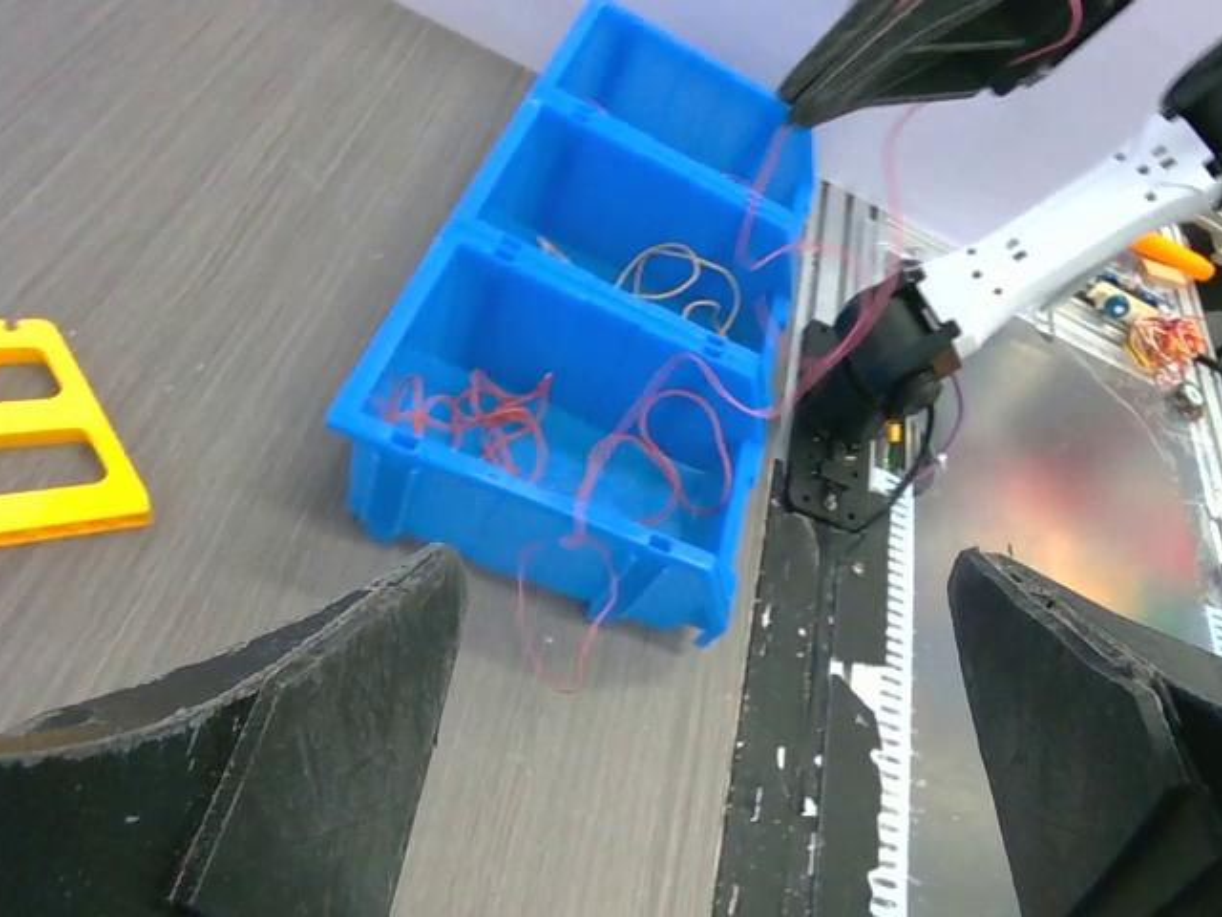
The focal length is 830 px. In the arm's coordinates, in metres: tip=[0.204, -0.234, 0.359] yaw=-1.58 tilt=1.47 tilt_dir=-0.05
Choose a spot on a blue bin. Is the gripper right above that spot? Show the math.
Blue bin: pixel (495, 316)
Where the gripper would land: (445, 850)
Error right in the picture ~ -0.034 m, ignoring height (the point only appears right of the landing spot because of the viewpoint)
Error up in the picture ~ 0.294 m
Picture right, in the arm's axes = (cos(yaw), sin(yaw)) = (cos(-1.58), sin(-1.58)) = (-0.009, -1.000)
Picture up, in the arm's axes = (-sin(yaw), cos(yaw)) = (1.000, -0.009)
Move = error right * picture right + error up * picture up = -0.034 * (-0.009, -1.000) + 0.294 * (1.000, -0.009) = (0.294, 0.031) m
Target = tip + move = (0.204, -0.234) + (0.294, 0.031) = (0.498, -0.203) m
Distance to move = sqrt(0.294**2 + 0.031**2) = 0.296 m
Lined up (within 0.02 m)? 0.296 >= 0.02, so no
